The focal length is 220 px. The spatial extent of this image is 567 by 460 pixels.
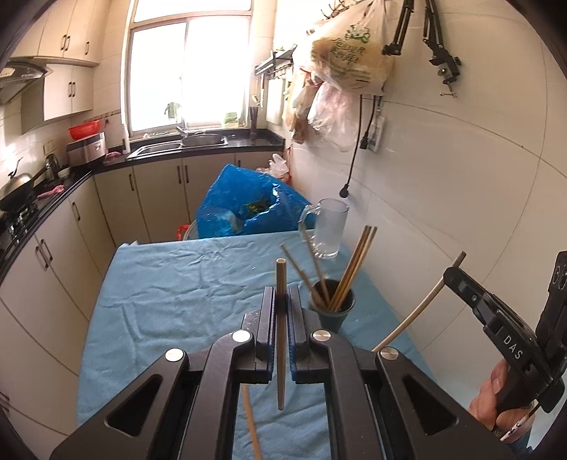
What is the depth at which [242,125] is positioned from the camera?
1774mm

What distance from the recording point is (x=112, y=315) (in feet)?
1.17

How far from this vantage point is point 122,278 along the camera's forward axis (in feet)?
1.48

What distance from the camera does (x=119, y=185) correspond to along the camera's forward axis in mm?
1205

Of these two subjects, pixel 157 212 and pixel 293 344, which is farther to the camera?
pixel 157 212

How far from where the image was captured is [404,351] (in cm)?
35.6

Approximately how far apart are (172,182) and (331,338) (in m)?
1.54

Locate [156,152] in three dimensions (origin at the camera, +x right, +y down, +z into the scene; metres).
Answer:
(-0.883, -0.598, 1.267)

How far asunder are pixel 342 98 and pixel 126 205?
1539 millimetres

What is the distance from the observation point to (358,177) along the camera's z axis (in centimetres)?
70.8

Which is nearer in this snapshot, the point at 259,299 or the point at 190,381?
the point at 190,381

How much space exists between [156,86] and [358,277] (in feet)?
6.98

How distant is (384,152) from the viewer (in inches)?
22.18

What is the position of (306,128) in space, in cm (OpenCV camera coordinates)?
(12.5, -55.5, 101.2)

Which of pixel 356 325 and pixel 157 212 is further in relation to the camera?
pixel 157 212

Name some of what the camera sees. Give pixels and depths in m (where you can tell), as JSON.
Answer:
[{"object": "dark cup", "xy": [332, 316], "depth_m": 0.337}, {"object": "pale chopstick", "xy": [415, 315]}]

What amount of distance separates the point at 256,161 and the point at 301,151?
0.41 metres

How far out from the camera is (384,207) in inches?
23.83
